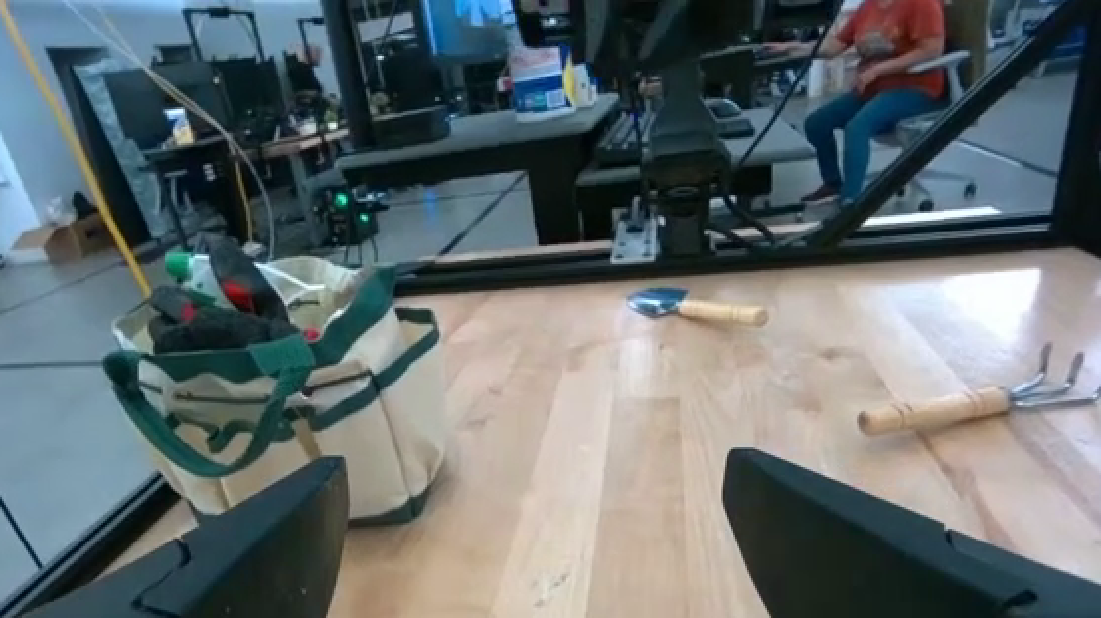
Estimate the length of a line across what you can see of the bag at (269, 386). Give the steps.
Physical size ≈ 18.3 cm
Endpoints: (107, 374), (444, 399)
Apparent size = √((444 − 107)² + (399 − 374)²) = 338 px
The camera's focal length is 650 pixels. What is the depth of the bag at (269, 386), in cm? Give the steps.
Depth = focal length × physical size ÷ apparent size = 650 × 18.3 ÷ 338 = 35.2 cm
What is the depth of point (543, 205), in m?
1.097
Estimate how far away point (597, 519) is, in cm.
36.8
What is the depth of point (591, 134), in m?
1.065
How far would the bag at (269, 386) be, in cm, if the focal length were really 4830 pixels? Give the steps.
Depth = focal length × physical size ÷ apparent size = 4830 × 18.3 ÷ 338 = 261.5 cm
